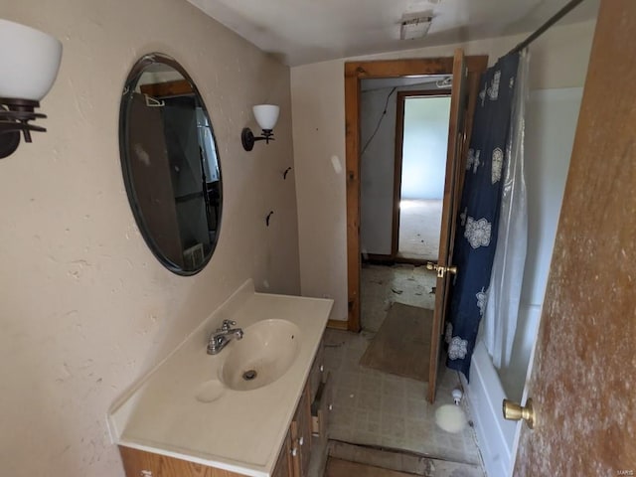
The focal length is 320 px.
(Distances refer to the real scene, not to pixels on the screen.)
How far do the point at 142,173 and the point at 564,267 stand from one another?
43.1 inches

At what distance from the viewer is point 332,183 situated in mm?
2361

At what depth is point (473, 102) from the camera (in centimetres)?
195

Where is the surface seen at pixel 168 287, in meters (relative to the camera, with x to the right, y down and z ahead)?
(-0.50, 0.17, 1.08)

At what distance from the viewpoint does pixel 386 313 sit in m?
2.98

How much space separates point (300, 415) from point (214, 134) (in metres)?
1.13

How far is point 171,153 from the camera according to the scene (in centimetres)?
111

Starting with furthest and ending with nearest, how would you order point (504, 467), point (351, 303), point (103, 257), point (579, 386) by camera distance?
point (351, 303) > point (504, 467) > point (103, 257) > point (579, 386)

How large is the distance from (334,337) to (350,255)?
70 centimetres

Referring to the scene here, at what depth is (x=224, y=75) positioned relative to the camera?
54.1 inches

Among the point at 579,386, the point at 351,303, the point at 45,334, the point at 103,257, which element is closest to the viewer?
the point at 579,386

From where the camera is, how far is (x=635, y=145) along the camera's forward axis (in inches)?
17.9

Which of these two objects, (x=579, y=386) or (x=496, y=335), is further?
(x=496, y=335)

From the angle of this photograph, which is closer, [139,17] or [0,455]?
[0,455]

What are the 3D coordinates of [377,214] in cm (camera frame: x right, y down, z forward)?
(72, -30, 393)

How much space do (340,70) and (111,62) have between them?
159 centimetres

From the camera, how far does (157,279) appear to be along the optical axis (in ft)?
3.39

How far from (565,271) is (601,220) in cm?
15

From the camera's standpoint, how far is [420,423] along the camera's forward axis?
1.83 metres

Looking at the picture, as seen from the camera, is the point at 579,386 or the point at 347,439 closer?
the point at 579,386

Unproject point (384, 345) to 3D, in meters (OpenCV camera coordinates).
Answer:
(0.52, 0.83, 2.52)

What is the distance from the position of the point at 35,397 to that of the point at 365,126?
3.57 m

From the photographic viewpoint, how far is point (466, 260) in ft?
6.05
